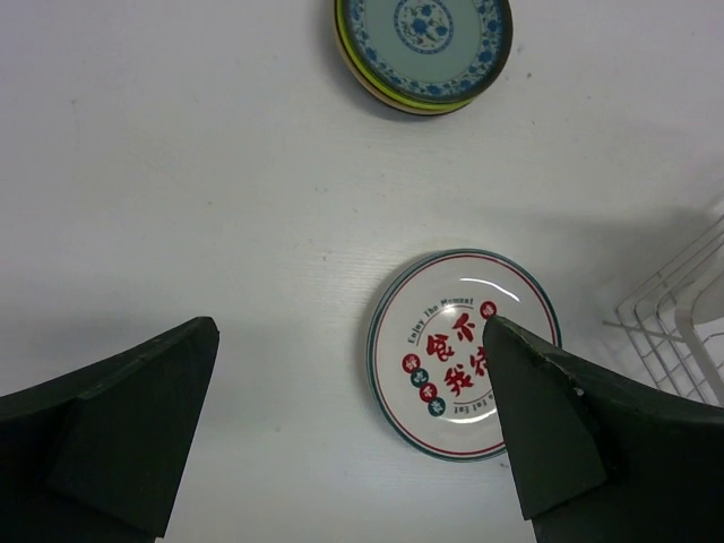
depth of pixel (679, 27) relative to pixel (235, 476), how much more 12.7 cm
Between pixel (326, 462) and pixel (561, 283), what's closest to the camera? Pixel (326, 462)
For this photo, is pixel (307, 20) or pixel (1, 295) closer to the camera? Pixel (1, 295)
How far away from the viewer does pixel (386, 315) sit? 37.5 cm
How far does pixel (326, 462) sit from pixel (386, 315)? 12.9 cm
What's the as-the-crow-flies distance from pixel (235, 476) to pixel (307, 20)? 37.8 cm
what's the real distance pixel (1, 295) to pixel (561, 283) 45.8 cm
